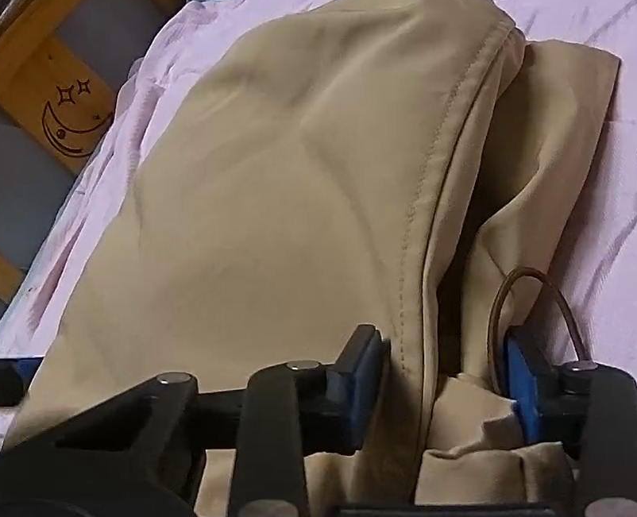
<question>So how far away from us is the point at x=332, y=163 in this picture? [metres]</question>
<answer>approx. 0.178 metres</answer>
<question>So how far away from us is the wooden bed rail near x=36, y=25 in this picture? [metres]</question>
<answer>approx. 0.675 metres</answer>
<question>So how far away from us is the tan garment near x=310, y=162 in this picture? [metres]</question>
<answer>approx. 0.186 metres</answer>
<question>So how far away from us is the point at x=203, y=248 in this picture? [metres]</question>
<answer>approx. 0.201 metres</answer>
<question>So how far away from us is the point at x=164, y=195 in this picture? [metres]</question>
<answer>approx. 0.231 metres</answer>
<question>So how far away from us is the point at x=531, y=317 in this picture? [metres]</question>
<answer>approx. 0.154 metres</answer>
